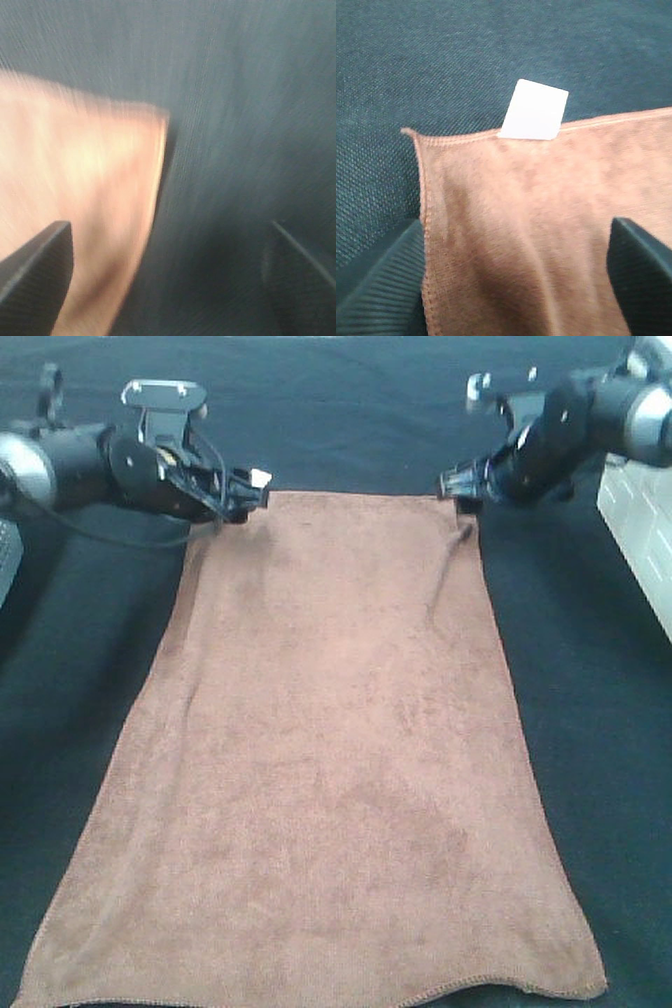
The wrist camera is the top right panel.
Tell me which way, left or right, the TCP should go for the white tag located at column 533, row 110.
That's right.

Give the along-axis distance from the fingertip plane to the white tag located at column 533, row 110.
Close to 3.8in.

